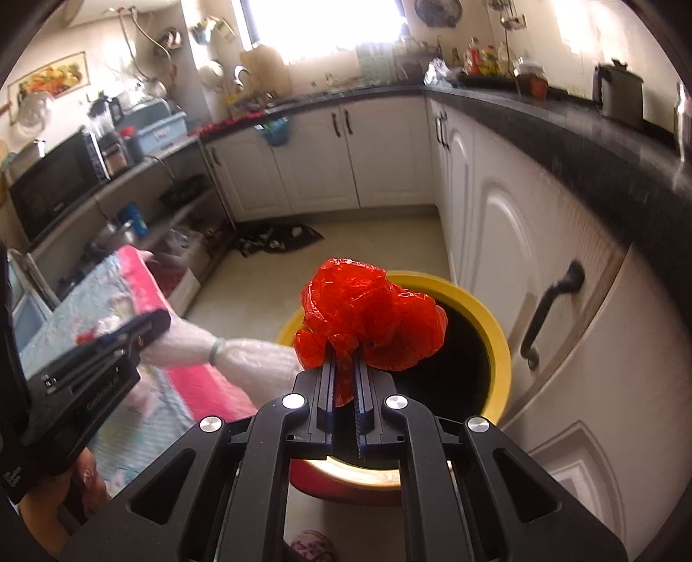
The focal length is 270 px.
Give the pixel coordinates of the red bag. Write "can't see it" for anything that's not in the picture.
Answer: 371,320
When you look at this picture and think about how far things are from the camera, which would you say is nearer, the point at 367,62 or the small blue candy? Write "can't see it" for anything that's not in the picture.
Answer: can't see it
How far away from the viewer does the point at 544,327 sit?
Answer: about 18.6 cm
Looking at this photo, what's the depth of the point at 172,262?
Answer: about 114.7 cm
